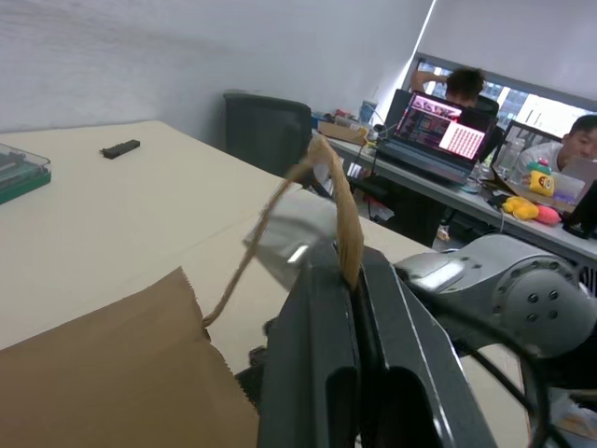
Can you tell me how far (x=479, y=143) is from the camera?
140.2cm

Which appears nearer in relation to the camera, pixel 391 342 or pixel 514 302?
pixel 391 342

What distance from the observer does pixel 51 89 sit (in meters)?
0.699

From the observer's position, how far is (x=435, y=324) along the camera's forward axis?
0.216 ft

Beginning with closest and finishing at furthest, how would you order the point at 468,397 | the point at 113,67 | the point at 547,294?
the point at 468,397 → the point at 547,294 → the point at 113,67

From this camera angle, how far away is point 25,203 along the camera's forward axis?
0.463m

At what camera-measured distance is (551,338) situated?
0.218 metres

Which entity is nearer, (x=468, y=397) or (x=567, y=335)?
(x=468, y=397)

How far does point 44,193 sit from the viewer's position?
49.2 centimetres

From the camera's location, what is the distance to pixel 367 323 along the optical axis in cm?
6.5

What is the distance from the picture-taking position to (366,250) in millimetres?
80

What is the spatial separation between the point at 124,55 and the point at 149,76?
9.1cm

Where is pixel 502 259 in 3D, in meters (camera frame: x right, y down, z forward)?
(0.122, 0.020, 0.220)

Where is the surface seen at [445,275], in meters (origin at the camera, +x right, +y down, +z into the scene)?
(0.087, 0.030, 0.220)

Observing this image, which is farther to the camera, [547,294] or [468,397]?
[547,294]

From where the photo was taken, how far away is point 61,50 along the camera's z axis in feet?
2.230

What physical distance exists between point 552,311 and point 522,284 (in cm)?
2.6

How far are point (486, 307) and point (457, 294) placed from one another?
0.021m

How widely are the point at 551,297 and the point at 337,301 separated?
0.203 meters

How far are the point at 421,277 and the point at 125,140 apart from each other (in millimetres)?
698

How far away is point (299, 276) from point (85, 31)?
2.776 feet

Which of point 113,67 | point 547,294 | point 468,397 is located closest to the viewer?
point 468,397

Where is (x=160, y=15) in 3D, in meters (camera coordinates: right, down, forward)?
(-0.322, -0.489, 0.839)
